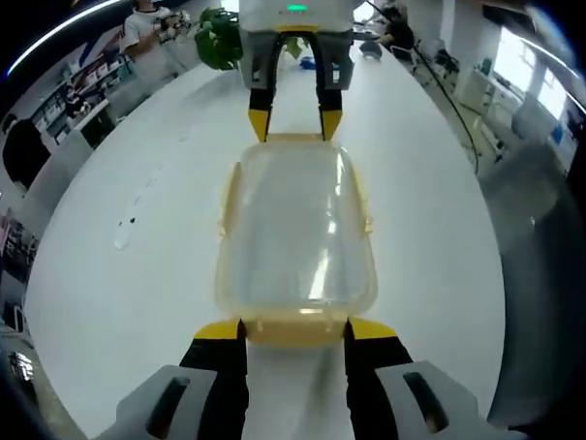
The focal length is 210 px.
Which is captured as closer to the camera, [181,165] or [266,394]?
[266,394]

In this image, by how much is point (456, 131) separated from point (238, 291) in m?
2.707

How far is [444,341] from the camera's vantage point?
149 millimetres

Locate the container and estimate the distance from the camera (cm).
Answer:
(296, 235), 20.0 cm

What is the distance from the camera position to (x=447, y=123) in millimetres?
371

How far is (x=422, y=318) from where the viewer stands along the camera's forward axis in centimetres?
16.9

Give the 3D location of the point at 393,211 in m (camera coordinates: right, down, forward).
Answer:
(0.130, -0.011, 0.242)

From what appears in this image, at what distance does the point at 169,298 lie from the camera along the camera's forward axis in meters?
0.199

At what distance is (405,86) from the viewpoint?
19.34 inches

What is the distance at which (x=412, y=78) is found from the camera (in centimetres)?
56.1

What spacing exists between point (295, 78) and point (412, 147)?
41.5 cm

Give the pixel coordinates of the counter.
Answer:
[121, 282]

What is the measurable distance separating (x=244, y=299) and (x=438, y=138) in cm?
46.2

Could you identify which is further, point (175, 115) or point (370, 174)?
point (175, 115)

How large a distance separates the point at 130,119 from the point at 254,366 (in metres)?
0.940

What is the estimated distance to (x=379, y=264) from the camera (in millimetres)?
208

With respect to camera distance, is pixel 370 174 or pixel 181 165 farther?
pixel 181 165

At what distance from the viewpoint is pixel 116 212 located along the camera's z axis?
284 millimetres

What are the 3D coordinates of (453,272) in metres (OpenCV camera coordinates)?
(0.199, 0.064, 0.189)
